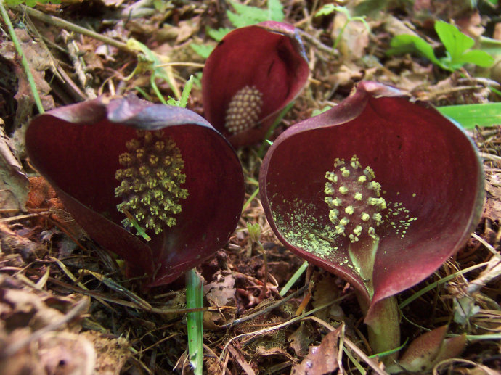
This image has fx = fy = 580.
Input: How far back from the lens is the point at (180, 46)?
(A) 20.6 centimetres
(B) 37.6 centimetres
Output: A
Input: How far is the point at (223, 318) away from the skunk cabbage flower located at (375, 193)?
(A) 9.0 centimetres
(B) 4.8 centimetres
Output: B
Input: Measured from the camera, is the green sprout located at (451, 46) farther than the skunk cabbage flower located at (375, 193)?
(A) No
(B) Yes
Output: B
Input: What distance is the point at (223, 318) from the camera at?
(A) 14.3 centimetres
(B) 22.9 centimetres
Output: A
Input: Do you think the point at (361, 238) or the point at (378, 14) is closer to the camera?
(A) the point at (361, 238)
(B) the point at (378, 14)
Output: A
Input: Quick one: depth of the blade of grass located at (194, 320)?
(A) 8.0 centimetres
(B) 13.8 centimetres
(C) 4.6 centimetres
Output: B
